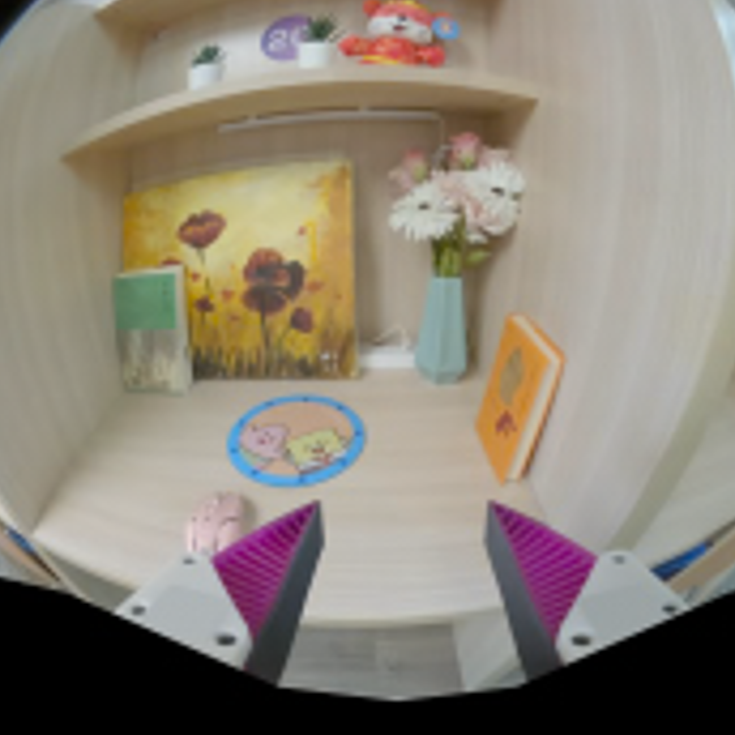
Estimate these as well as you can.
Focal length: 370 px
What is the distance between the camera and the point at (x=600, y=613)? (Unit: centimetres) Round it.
Approximately 6 cm.
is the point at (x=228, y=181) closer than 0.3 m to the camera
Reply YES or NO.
NO
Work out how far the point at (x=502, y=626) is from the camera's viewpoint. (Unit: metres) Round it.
Somewhere near 0.55 m.
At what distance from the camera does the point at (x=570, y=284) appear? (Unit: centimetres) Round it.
Approximately 36 cm.
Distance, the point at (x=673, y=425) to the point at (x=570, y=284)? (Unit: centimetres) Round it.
Close to 20 cm.
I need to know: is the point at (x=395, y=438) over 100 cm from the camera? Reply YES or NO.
NO
